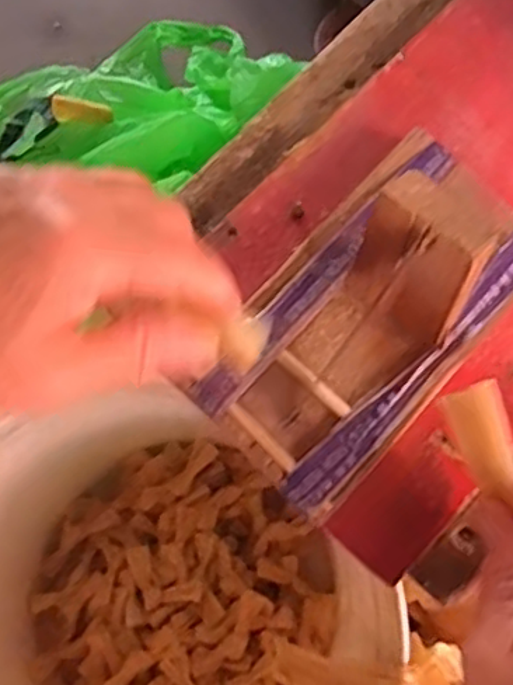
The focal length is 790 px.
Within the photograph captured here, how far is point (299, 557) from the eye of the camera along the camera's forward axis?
730 mm

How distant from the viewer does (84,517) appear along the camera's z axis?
2.350 ft

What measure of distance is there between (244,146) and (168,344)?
0.148m

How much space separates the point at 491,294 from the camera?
34.3cm

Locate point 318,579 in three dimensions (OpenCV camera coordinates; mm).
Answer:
(57, 213, 716)

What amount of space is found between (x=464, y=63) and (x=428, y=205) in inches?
5.78

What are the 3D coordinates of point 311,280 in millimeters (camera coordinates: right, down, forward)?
(24, -27, 345)

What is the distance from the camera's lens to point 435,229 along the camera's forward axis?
0.279m

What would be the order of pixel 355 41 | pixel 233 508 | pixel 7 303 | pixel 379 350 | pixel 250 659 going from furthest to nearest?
1. pixel 233 508
2. pixel 250 659
3. pixel 355 41
4. pixel 379 350
5. pixel 7 303

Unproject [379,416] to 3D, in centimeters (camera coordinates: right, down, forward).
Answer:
(5.2, 3.1, 33.1)

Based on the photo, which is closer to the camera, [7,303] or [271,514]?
[7,303]

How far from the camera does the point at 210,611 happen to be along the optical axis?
671 mm

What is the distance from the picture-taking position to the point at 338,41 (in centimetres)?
40.8

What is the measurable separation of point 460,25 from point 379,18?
43 mm

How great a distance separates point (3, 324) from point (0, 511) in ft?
1.237

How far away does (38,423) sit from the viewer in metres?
0.528

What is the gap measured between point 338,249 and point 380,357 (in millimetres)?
51

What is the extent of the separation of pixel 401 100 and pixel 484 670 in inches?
10.20

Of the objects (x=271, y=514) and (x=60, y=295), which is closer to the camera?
(x=60, y=295)

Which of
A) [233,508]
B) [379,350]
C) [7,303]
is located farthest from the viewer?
[233,508]

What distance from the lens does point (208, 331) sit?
29.5 centimetres

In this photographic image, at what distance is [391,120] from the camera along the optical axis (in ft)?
1.258
